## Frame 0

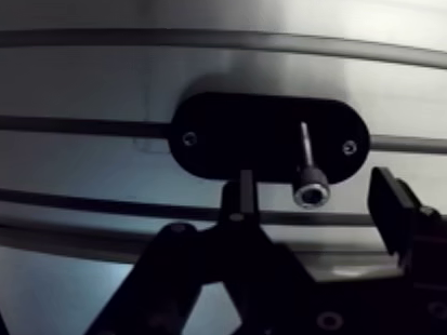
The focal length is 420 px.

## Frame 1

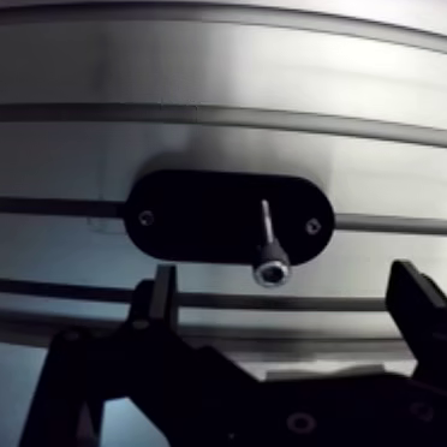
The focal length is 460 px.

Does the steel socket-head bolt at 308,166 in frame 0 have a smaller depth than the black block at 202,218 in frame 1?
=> yes
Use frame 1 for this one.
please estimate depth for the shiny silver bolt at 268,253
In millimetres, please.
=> 188
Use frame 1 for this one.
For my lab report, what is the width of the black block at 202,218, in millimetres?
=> 45
